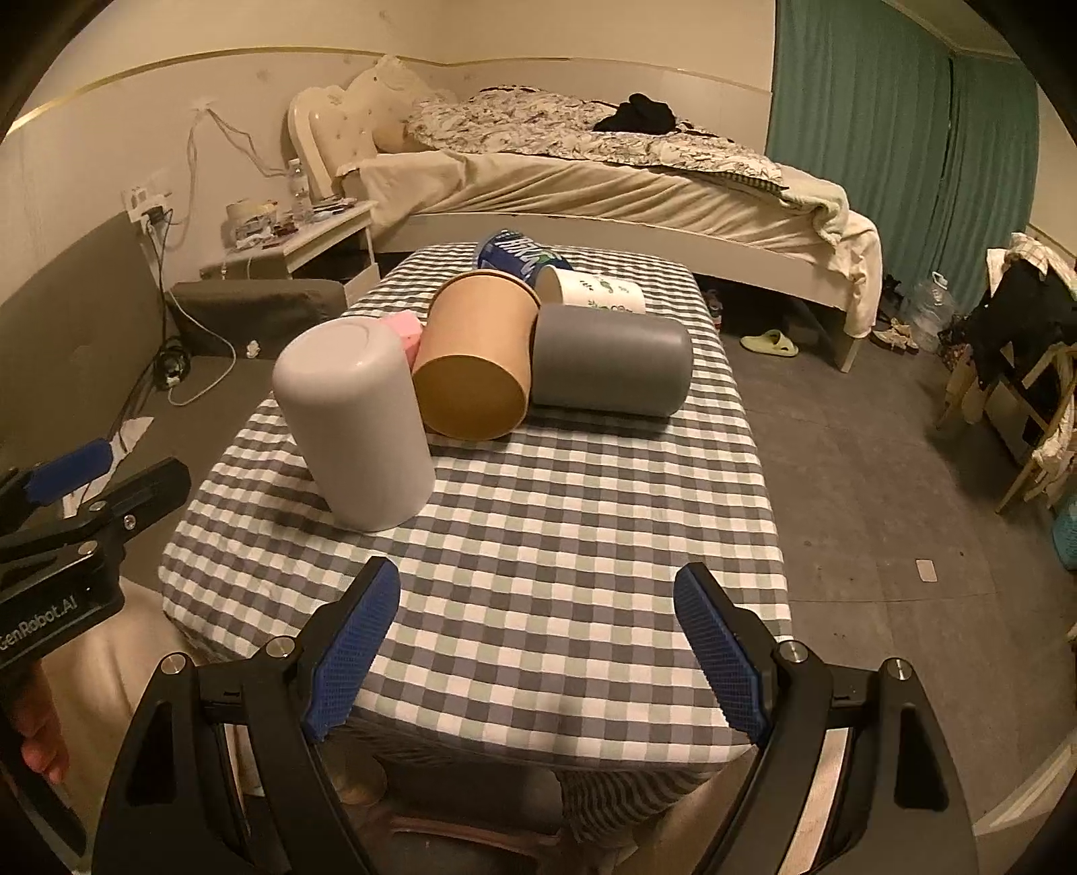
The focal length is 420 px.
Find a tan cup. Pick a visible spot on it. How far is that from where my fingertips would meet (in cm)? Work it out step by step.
Where the fingertips would meet: at (541, 566), depth ≈ 12.9 cm
Tan cup: at (472, 365), depth ≈ 22.2 cm
Forward = object depth - fingertip depth = 22.2 - 12.9 = 9.3 cm
Right of the fingertips ≈ -3.7 cm
Down from the fingertips ≈ -8.4 cm
Straight-line distance = √(forward² + right² + down²) = √(9.3² + (-3.7)² + (-8.4)²) = 13.1 cm
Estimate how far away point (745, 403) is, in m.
1.120
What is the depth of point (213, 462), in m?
0.519
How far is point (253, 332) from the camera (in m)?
0.701
